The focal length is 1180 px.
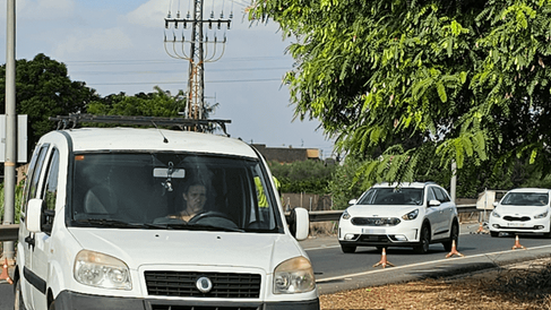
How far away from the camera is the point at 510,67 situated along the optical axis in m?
12.9

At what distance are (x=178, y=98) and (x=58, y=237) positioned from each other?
66.7 meters

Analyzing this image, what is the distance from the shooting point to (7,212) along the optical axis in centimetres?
1986

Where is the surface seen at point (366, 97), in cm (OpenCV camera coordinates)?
(102, -64, 1372)

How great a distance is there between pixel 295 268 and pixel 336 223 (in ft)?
106

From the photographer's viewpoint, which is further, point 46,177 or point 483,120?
point 483,120

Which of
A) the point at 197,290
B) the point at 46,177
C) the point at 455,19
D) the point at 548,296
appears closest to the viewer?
the point at 197,290

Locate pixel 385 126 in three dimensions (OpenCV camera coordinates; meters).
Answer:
(1.27, -0.33, 14.07)

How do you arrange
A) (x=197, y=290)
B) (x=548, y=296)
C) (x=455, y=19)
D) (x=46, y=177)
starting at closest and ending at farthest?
(x=197, y=290)
(x=46, y=177)
(x=455, y=19)
(x=548, y=296)

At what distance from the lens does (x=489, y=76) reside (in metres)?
12.9

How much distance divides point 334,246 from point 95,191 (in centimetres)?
2320

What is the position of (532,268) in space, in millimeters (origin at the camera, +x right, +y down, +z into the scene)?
(4352, 1959, 20713)

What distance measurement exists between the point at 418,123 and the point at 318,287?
5443 millimetres

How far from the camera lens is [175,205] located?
354 inches

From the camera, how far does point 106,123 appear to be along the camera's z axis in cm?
1107

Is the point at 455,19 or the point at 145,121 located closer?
the point at 145,121

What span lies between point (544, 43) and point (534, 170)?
85.5 inches

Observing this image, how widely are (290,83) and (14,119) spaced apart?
21.7 feet

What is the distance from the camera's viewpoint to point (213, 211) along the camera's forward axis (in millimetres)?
9057

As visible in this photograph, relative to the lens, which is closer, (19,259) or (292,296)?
(292,296)

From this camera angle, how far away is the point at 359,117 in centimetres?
1482

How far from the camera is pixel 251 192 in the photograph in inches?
366

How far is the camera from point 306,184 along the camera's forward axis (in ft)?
179
